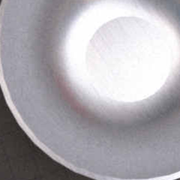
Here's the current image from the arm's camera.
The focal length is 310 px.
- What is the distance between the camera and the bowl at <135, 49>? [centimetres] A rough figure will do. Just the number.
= 22
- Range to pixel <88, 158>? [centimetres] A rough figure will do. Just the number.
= 19
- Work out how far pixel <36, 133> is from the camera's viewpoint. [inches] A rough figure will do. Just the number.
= 7
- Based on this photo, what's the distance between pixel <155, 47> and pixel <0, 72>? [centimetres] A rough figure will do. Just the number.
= 11
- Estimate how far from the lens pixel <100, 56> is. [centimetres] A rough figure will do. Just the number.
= 22
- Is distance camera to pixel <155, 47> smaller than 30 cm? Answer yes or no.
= Yes.
